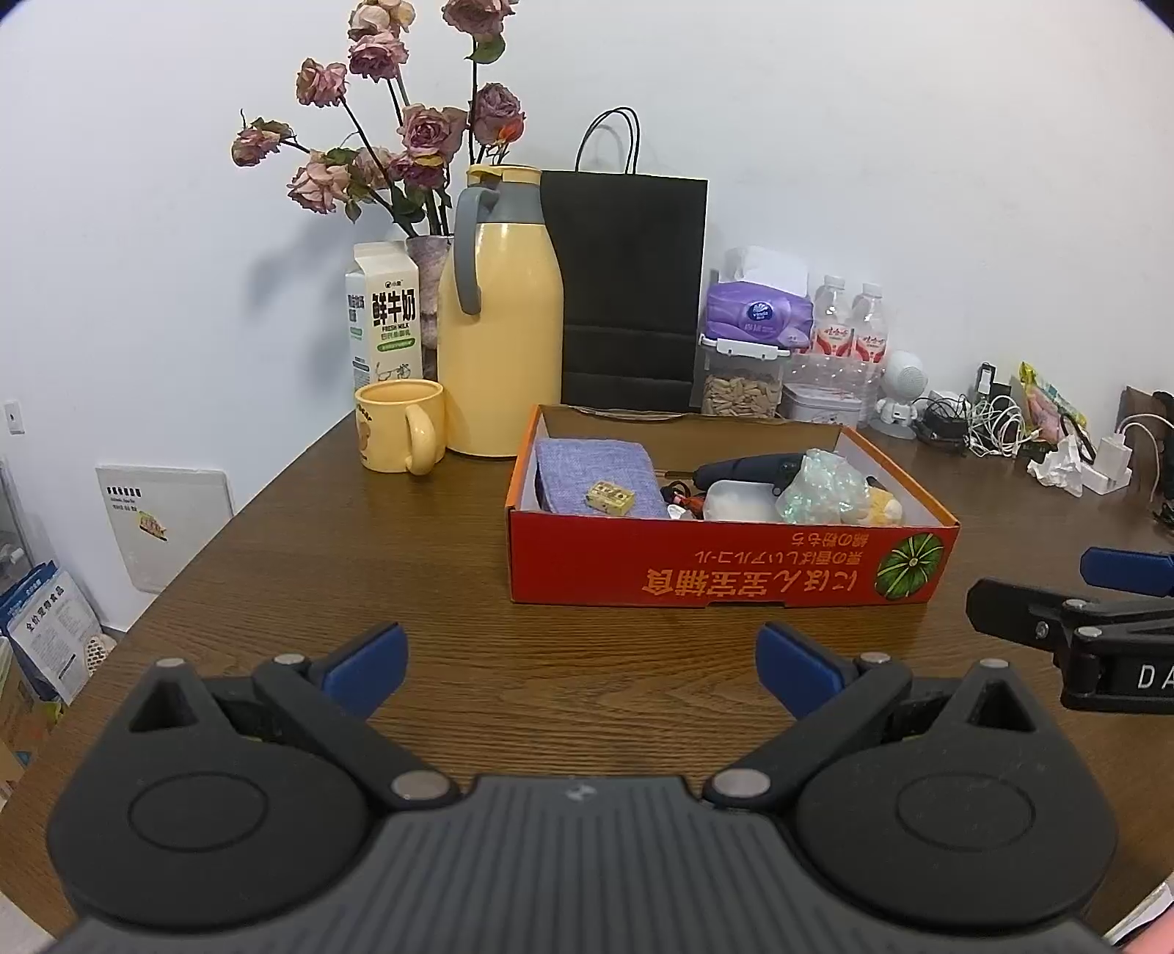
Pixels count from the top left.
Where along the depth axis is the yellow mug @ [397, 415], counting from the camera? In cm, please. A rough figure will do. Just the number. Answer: 52
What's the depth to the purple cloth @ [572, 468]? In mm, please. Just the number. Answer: 443
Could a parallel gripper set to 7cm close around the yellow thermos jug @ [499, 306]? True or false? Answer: False
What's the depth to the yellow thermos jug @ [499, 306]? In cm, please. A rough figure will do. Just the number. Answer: 52
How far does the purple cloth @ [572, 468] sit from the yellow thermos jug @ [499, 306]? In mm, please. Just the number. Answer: 199
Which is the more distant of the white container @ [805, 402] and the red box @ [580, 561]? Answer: white container
